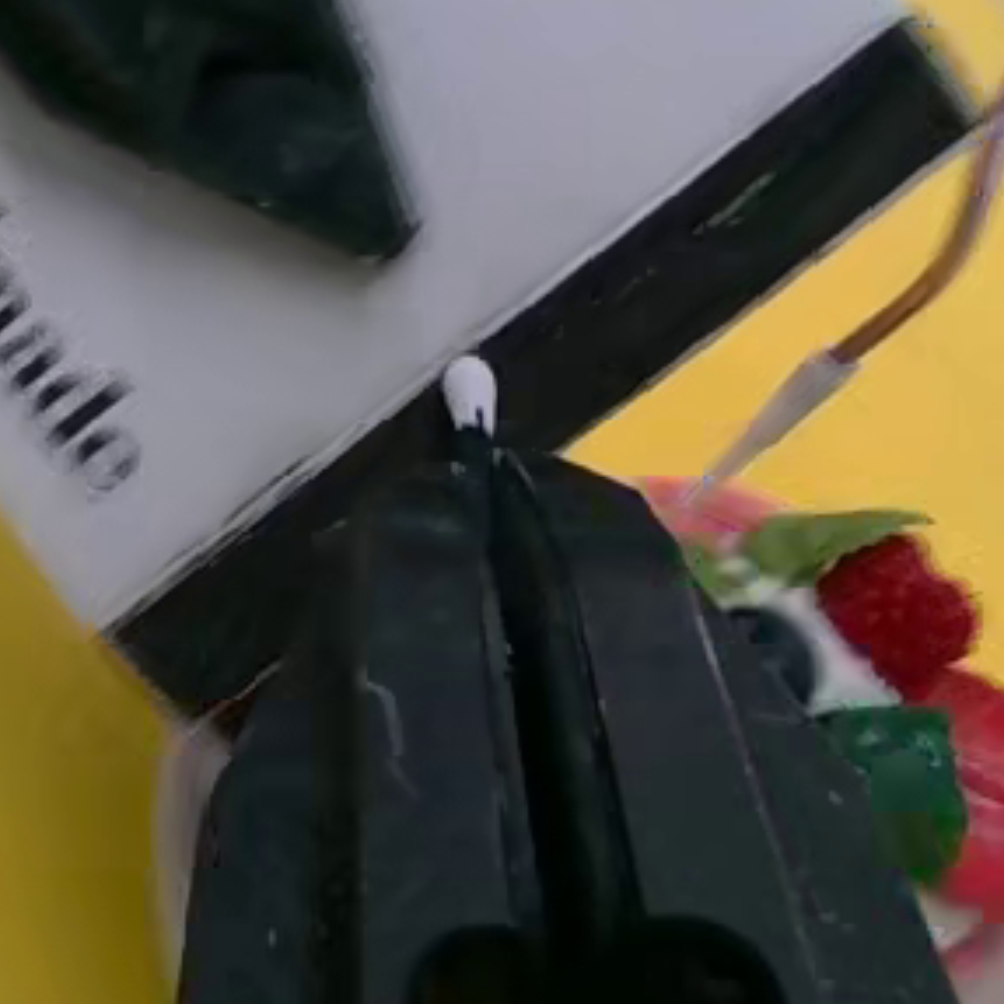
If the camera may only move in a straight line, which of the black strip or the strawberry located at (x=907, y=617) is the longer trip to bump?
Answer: The strawberry.
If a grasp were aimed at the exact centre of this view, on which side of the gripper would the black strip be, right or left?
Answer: Right.
